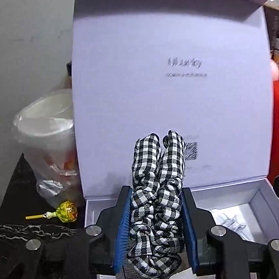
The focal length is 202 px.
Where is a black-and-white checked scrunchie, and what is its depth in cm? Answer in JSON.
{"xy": [157, 207], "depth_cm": 10.3}
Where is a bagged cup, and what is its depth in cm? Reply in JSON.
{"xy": [47, 142], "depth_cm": 17.9}
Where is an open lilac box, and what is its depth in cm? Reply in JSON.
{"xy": [269, 204], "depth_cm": 21.5}
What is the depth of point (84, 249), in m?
0.067
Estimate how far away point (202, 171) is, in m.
0.210
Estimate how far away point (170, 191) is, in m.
0.109
